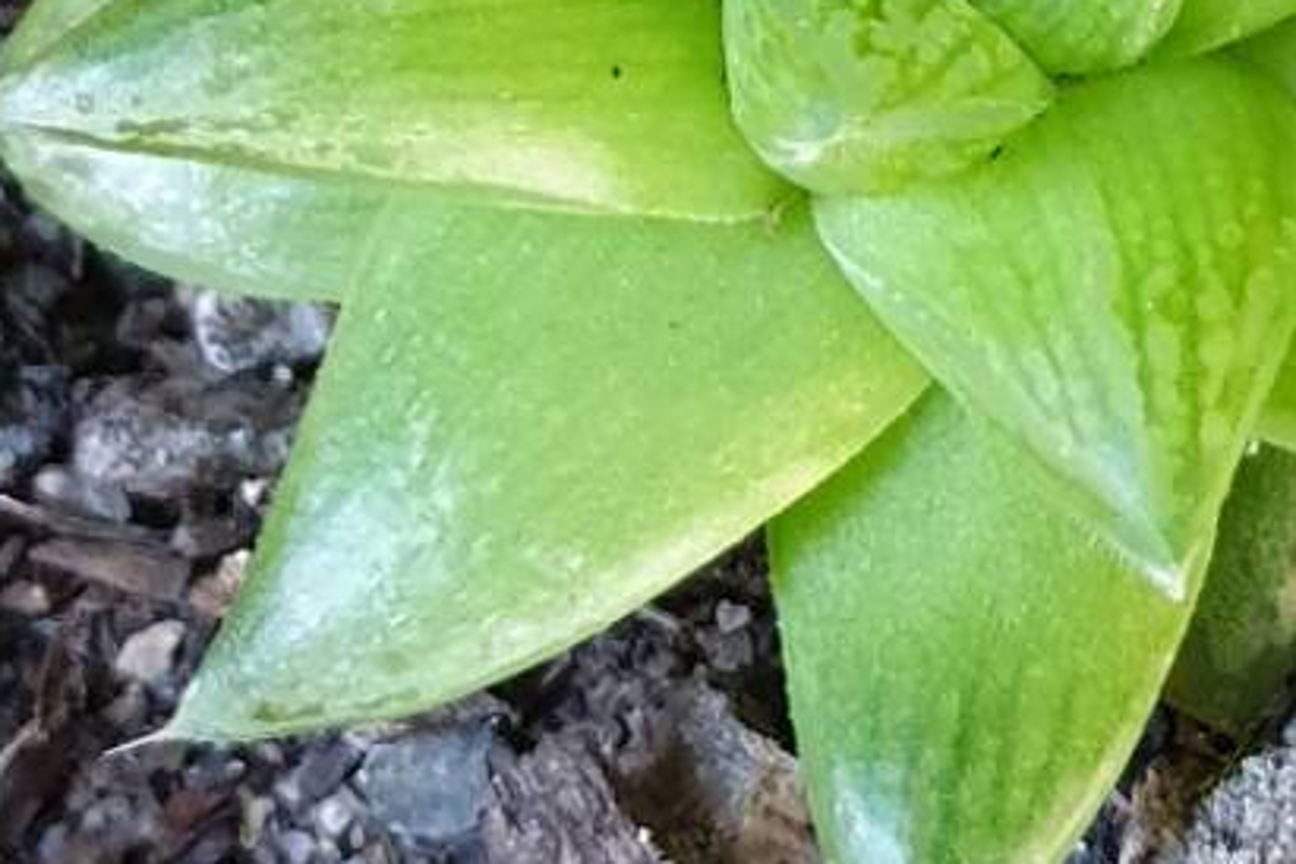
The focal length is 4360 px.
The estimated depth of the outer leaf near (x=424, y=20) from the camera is 147 mm.
